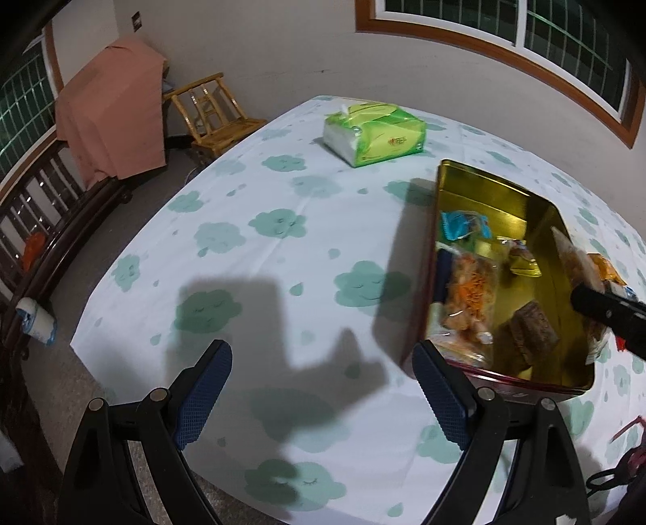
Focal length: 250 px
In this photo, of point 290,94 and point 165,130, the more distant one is point 165,130.
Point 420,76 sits 79.8 centimeters from the camera.
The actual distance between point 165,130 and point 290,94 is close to 151.3 centimeters.
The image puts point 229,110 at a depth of 128.8 centimeters.
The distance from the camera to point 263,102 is 121.0 centimeters.
